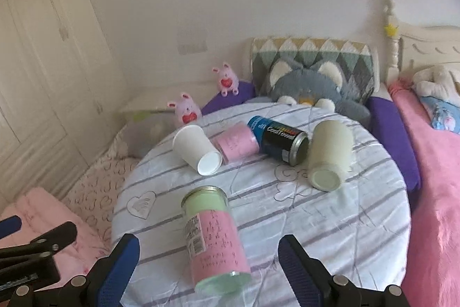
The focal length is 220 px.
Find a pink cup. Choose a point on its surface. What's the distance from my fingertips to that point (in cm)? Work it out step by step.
Where the fingertips would meet: at (209, 240), depth ≈ 12.9 cm
Pink cup: at (237, 144), depth ≈ 38.1 cm
Ahead = object depth - fingertip depth = 38.1 - 12.9 = 25.2 cm
Right of the fingertips ≈ 5.2 cm
Down from the fingertips ≈ -10.3 cm
Total distance = sqrt(ahead^2 + right^2 + down^2) = sqrt(25.2^2 + 5.2^2 + (-10.3)^2) = 27.7 cm
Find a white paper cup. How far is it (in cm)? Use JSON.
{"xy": [199, 149], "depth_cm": 38.1}
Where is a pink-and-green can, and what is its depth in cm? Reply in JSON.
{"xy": [214, 237], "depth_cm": 23.3}
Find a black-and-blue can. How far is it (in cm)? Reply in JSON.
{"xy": [280, 141], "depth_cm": 34.6}
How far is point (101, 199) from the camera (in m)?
1.141
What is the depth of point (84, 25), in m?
1.352
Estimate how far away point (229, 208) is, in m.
0.287
